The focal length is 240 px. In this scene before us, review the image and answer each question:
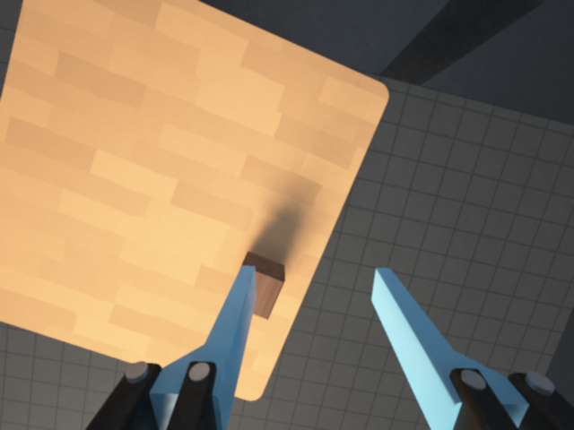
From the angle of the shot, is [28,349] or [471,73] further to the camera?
[471,73]

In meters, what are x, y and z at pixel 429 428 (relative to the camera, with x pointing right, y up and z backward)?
(0.127, -0.191, -0.218)

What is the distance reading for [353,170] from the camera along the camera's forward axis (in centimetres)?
18.3

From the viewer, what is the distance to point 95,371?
202mm

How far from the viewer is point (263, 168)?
181mm

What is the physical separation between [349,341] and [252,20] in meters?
0.993

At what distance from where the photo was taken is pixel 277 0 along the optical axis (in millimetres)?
813

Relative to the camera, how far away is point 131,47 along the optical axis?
167mm

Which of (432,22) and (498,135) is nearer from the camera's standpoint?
(498,135)

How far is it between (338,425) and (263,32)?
0.322m

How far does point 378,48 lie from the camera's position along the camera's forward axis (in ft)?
2.765

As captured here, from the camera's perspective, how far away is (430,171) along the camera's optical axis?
0.185 meters

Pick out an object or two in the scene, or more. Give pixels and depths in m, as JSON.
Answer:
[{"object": "block", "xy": [265, 282], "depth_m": 0.162}]

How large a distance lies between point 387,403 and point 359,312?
3.58 inches

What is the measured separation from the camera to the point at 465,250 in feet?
0.640

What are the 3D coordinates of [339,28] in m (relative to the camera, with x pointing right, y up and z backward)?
(0.178, 0.636, -0.830)

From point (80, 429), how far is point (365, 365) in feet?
0.822

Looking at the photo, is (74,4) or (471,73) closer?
(74,4)
